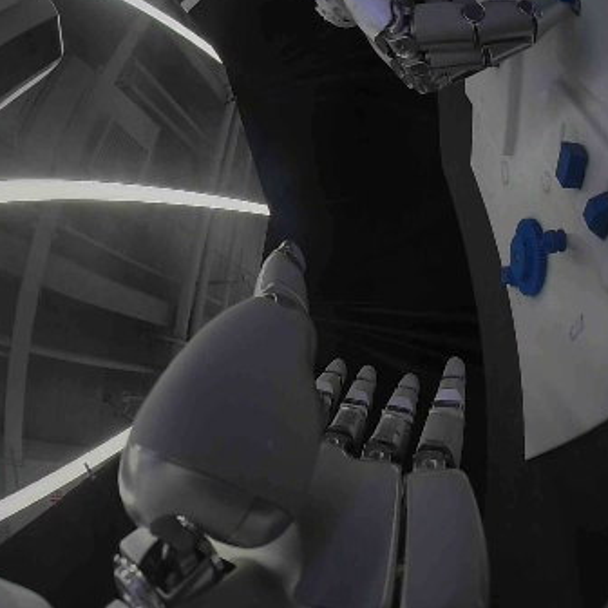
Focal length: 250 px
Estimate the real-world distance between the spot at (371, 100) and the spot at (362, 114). approx. 79 mm
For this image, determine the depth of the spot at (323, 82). approx. 1076 mm
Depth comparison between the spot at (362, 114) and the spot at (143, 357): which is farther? the spot at (143, 357)
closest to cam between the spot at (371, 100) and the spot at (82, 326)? the spot at (371, 100)
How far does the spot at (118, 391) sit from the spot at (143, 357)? approx. 463 mm
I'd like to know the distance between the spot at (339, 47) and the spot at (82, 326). approx. 2841 mm
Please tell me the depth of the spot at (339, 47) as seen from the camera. approx. 941 mm
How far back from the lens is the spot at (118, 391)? approx. 2190 mm
